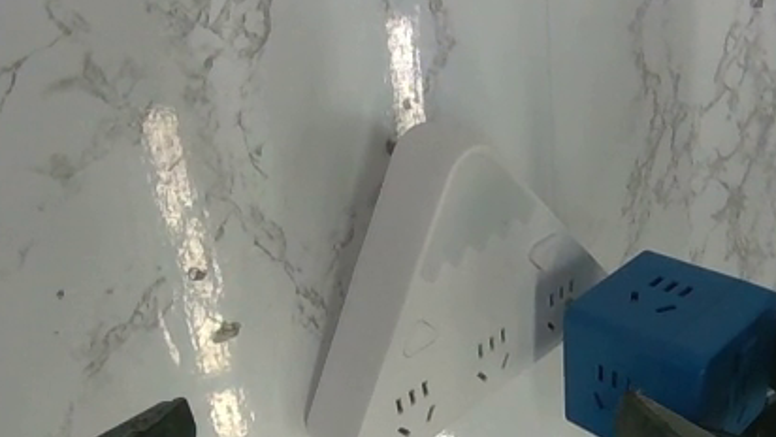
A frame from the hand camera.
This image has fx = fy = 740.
Q1. Along the approach direction, how far is the cube past the fingertips? Round it. Say it as you would aloud.
A1. Eight centimetres

Q2. How far must you still advance to be level with the white power strip? Round it. Say it as you would aloud.
A2. Eleven centimetres

Q3. Is the arm lined up on the white power strip, give or take 3.6 centimetres? Yes or no?
A3. No

Q4. Compute the lateral displacement of the cube from the center of the fingertips. Round it. Say it as you would aloud.
A4. Right nine centimetres

